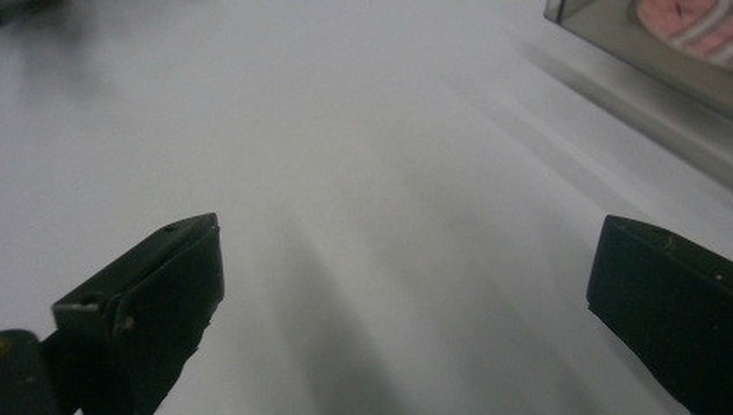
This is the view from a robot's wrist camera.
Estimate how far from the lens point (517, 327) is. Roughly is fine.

Roughly 5 inches from the viewpoint.

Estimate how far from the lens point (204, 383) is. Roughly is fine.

Roughly 5 inches from the viewpoint.

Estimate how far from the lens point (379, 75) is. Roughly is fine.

Roughly 7 inches from the viewpoint.

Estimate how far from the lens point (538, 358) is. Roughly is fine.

Roughly 4 inches from the viewpoint.

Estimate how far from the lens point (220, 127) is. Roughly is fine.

Roughly 7 inches from the viewpoint.

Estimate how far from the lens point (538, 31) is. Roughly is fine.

Roughly 7 inches from the viewpoint.

